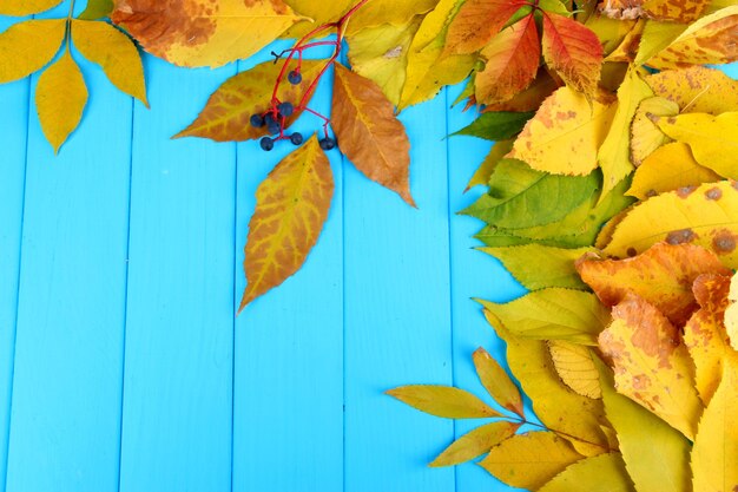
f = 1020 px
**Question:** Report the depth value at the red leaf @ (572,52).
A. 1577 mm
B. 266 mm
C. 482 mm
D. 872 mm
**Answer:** C

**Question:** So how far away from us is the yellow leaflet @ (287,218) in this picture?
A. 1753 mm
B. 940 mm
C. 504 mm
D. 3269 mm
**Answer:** C

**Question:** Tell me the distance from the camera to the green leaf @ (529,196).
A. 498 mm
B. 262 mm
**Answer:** A

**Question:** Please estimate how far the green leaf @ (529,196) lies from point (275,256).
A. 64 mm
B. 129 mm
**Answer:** B

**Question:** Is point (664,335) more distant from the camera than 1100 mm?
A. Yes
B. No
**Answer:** B

